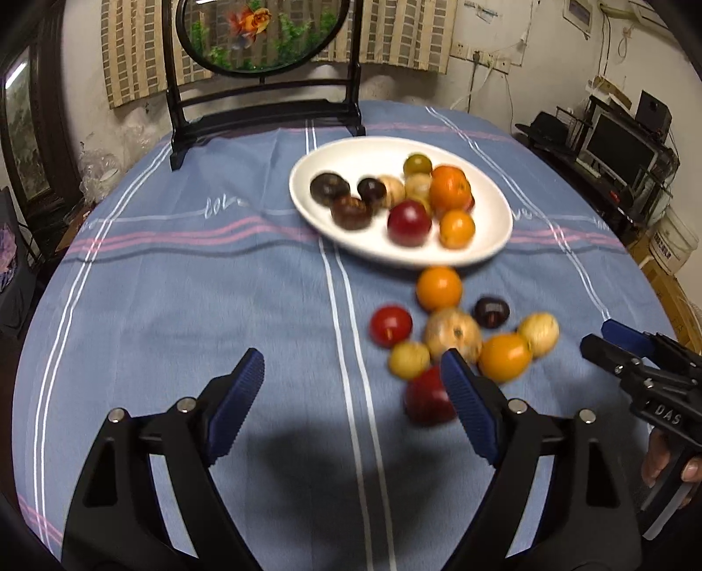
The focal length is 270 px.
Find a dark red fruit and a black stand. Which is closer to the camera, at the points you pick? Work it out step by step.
Dark red fruit: at (391, 324), depth ≈ 17.9 cm
Black stand: at (345, 112), depth ≈ 45.5 cm
Compare the depths: 17.9 < 45.5
Closer to the camera: dark red fruit
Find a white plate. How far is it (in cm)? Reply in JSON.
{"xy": [356, 157], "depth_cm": 34.8}
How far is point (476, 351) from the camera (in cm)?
16.6
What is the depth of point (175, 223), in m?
0.267
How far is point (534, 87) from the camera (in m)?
0.896
